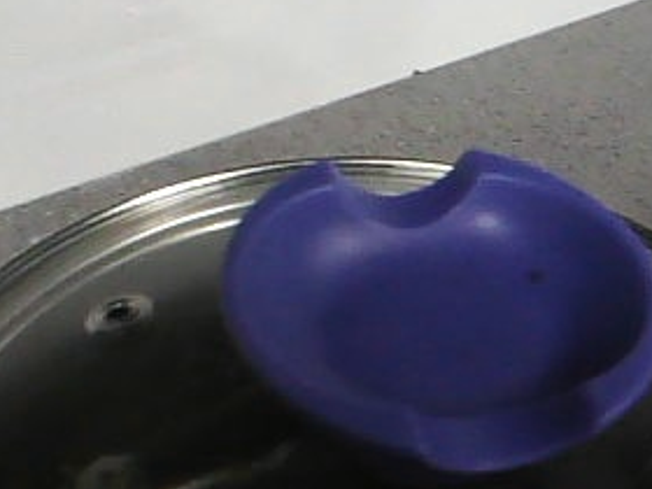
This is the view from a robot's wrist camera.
What's the distance from my viewpoint to the point at 78,180? A rough figure will do. Answer in a sentence. The camera's distance to the point at 78,180 comes out to 46 centimetres.
What's the distance from my viewpoint to the point at 261,143? A rough figure will do. Answer in a sentence. The camera's distance to the point at 261,143 comes out to 49 centimetres.
What's the distance from my viewpoint to the point at 294,178? A rough figure will do. Answer in a sentence. The camera's distance to the point at 294,178 comes out to 18 centimetres.
What's the distance from my viewpoint to the point at 441,217? A rough figure will do. Answer in a sentence. The camera's distance to the point at 441,217 comes out to 18 centimetres.
